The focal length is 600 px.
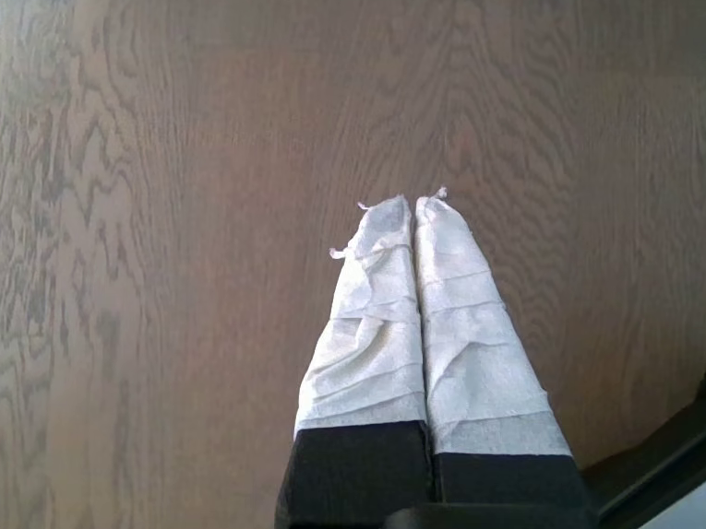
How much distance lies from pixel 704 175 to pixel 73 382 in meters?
0.67

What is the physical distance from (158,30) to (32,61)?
0.13 metres

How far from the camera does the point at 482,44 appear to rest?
1.934ft

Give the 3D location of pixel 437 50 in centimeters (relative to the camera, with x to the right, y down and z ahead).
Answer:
(8.5, -21.4, 59.2)

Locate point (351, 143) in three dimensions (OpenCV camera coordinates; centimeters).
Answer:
(-0.1, -12.2, 59.8)

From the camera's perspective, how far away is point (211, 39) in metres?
0.60

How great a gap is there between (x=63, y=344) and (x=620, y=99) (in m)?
0.61

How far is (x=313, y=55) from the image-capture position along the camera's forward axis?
595 mm

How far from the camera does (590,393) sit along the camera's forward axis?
1.958 ft

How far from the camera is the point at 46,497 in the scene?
2.062ft

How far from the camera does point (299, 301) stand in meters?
0.60

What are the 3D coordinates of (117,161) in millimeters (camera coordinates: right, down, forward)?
(-238, -105, 603)

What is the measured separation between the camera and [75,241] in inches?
23.97

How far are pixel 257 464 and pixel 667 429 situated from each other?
385mm

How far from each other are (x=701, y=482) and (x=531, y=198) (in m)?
0.31

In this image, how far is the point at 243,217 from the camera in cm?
60.3

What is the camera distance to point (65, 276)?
61.2 centimetres

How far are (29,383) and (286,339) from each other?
0.27m
